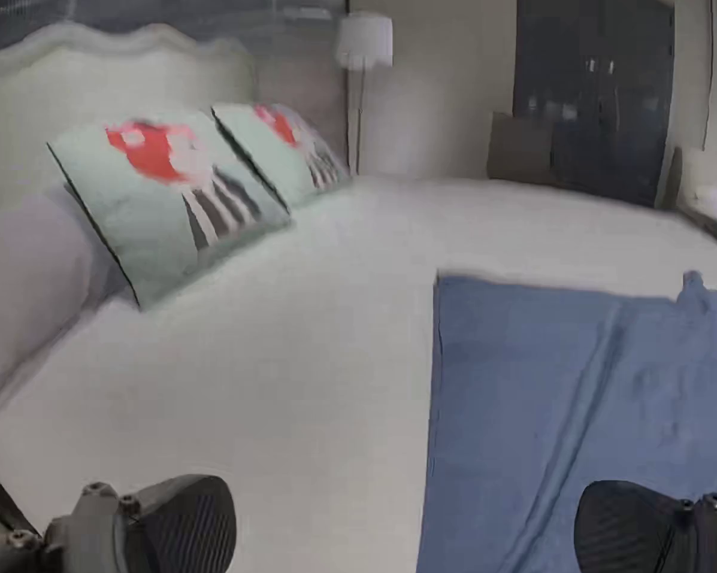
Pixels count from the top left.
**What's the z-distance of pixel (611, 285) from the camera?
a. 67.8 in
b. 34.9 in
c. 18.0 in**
c

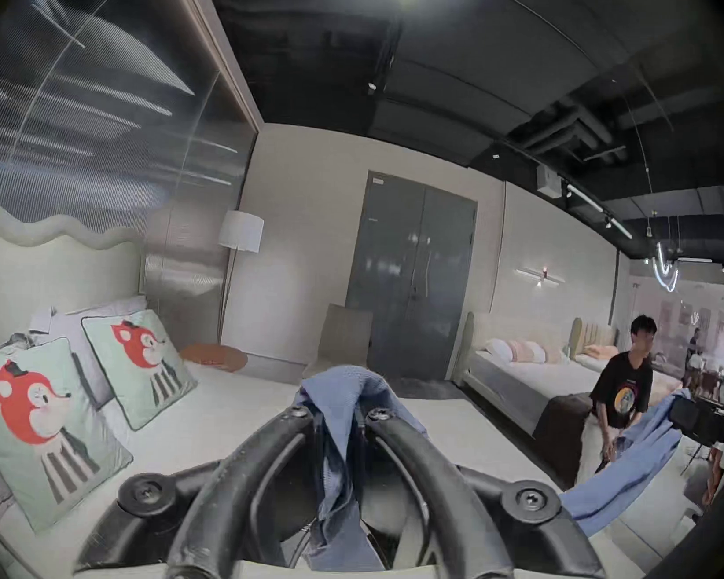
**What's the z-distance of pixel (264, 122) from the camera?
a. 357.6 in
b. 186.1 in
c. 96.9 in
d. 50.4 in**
c

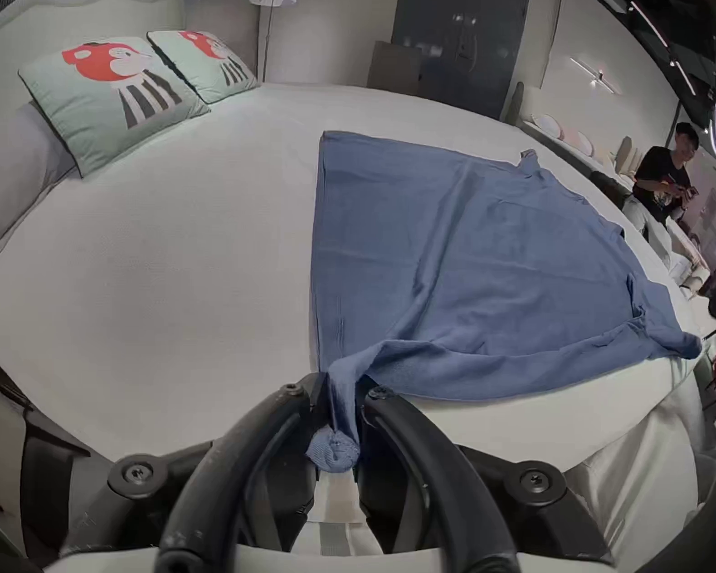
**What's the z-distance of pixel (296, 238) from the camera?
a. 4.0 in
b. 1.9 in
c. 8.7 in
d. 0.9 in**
c

